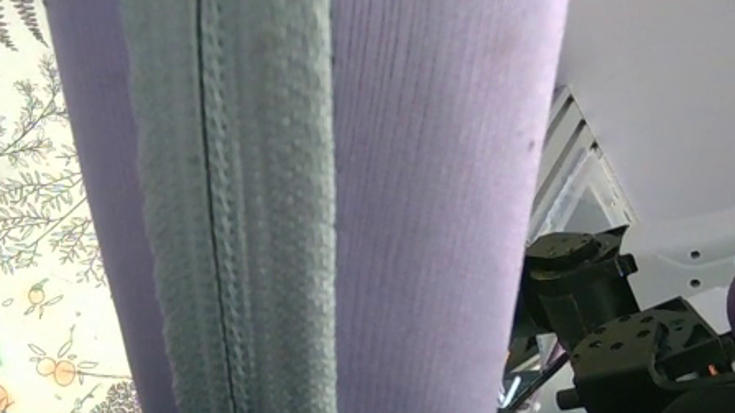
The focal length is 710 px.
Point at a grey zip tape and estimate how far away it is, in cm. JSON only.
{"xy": [232, 290], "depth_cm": 6.7}
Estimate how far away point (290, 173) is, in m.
0.06
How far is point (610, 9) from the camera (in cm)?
68.4
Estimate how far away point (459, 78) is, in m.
0.06
